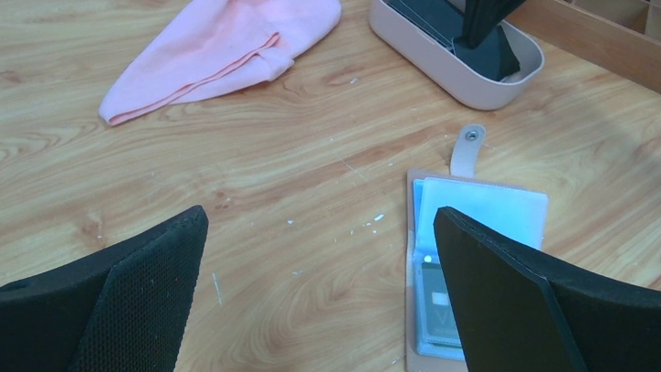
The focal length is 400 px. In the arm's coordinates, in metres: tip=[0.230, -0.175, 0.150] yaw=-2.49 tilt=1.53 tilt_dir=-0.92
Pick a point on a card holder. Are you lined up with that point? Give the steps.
Card holder: at (508, 207)
Where the gripper would land if lowered vertically: (295, 321)
Offset right in the picture ≈ 0.158 m
Offset up in the picture ≈ 0.087 m
Picture right, in the arm's axes = (cos(yaw), sin(yaw)) = (cos(-2.49), sin(-2.49)) = (-0.795, -0.606)
Picture up, in the arm's axes = (-sin(yaw), cos(yaw)) = (0.606, -0.795)
Move = offset right · picture right + offset up · picture up = 0.158 · (-0.795, -0.606) + 0.087 · (0.606, -0.795) = (-0.073, -0.165) m
Target = tip + move = (0.230, -0.175) + (-0.073, -0.165) = (0.157, -0.340) m
Distance to move = √((-0.073)² + (-0.165)²) = 0.180 m
Lined up (within 0.02 m)? 0.180 ≥ 0.02, so no
